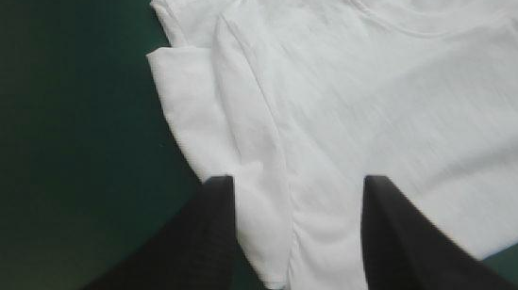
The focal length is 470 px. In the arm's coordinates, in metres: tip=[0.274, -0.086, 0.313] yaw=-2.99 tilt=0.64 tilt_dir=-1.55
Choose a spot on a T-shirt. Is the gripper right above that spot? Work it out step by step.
T-shirt: pixel (430, 61)
Spot straight below the gripper: (273, 213)
Gap right in the picture ≈ 0.136 m
Gap up in the picture ≈ 0.122 m
Picture right, in the arm's axes = (cos(yaw), sin(yaw)) = (cos(-2.99), sin(-2.99)) = (-0.989, -0.151)
Picture up, in the arm's axes = (-sin(yaw), cos(yaw)) = (0.151, -0.989)
Move = gap right × picture right + gap up × picture up = 0.136 × (-0.989, -0.151) + 0.122 × (0.151, -0.989) = (-0.116, -0.141) m
New position = tip + move = (0.274, -0.086) + (-0.116, -0.141) = (0.158, -0.227) m
Length of the move = √((-0.116)² + (-0.141)²) = 0.183 m
Lined up (within 0.02 m)? 0.183 ≥ 0.02, so no
